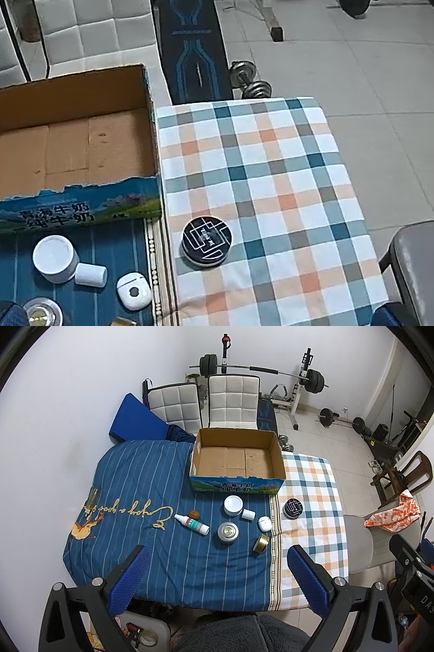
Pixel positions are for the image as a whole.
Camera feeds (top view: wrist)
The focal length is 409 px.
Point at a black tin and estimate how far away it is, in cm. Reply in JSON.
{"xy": [205, 242], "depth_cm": 59.8}
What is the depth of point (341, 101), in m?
1.803
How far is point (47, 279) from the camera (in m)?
0.573
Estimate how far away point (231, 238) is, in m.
0.602
